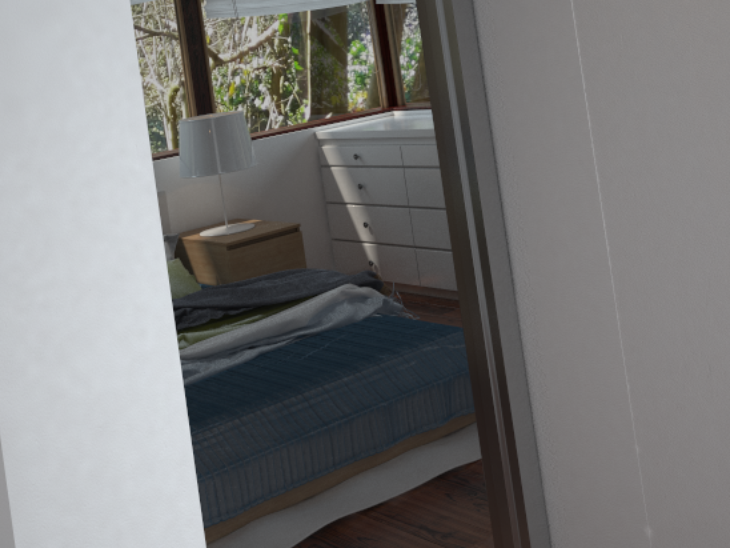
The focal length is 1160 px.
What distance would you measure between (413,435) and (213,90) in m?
2.94

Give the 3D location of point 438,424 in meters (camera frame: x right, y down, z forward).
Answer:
(0.25, 0.49, 4.13)

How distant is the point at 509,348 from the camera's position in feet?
6.86

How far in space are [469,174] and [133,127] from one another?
1120mm

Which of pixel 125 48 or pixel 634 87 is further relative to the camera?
pixel 634 87

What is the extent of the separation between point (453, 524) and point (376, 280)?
1.53m

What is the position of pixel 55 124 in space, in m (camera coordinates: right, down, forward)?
(-0.25, -0.12, 0.94)

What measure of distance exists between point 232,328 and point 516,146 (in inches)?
111

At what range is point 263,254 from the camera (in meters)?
5.78

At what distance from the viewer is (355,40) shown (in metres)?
6.96

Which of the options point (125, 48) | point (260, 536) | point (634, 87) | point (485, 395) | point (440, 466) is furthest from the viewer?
point (440, 466)

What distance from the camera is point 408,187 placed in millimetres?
6113

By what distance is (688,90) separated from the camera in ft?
5.53

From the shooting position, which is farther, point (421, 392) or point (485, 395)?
point (421, 392)

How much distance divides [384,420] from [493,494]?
1.82 meters

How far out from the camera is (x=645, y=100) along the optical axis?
1.75 m

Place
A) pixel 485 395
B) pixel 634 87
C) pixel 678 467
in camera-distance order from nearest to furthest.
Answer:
pixel 634 87
pixel 678 467
pixel 485 395

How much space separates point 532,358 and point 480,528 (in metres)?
1.52

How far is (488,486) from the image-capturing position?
2205 mm

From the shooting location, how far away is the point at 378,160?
626 centimetres

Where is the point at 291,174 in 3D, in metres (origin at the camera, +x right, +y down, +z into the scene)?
(-0.42, -0.55, 6.60)

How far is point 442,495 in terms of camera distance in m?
3.77

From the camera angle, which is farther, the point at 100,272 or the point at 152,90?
the point at 152,90
